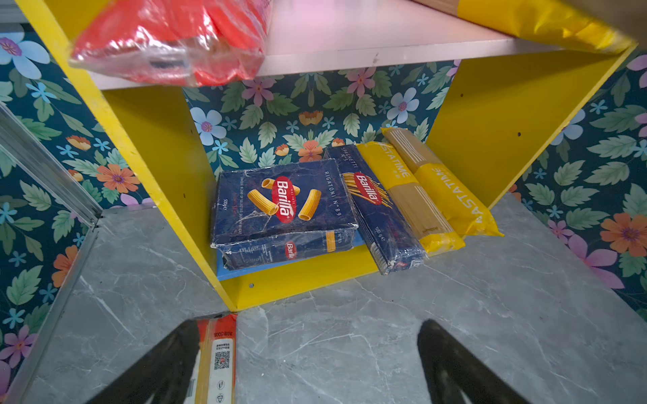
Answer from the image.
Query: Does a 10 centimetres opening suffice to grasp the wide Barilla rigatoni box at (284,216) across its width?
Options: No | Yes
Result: No
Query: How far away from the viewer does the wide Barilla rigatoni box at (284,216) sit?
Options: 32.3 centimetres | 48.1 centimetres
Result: 32.3 centimetres
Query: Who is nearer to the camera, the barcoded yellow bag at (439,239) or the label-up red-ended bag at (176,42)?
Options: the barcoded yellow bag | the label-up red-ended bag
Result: the label-up red-ended bag
